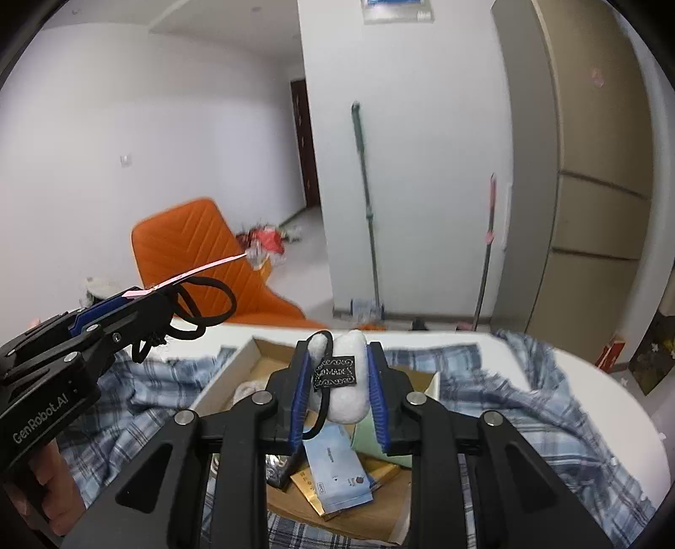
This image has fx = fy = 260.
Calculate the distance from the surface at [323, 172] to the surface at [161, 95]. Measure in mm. Measured point to point, the surface at [323, 172] and the surface at [161, 95] are 1596 millimetres apart.
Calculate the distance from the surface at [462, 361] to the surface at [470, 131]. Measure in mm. Measured point to point, the surface at [462, 361] and the surface at [470, 131] are 1067 millimetres apart.
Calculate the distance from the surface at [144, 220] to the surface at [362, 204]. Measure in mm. Measured point to point, the surface at [144, 220] and the surface at [362, 204] are 962 millimetres apart.
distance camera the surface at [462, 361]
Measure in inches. In camera coordinates, the surface at [462, 361] has a depth of 12.2 inches.
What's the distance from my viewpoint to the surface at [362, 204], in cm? Relative to the camera, the surface at [362, 204] sits at a depth of 123.0 centimetres.
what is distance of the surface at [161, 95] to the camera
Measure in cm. The estimated depth of the surface at [161, 95] from the camera is 126.5 centimetres.
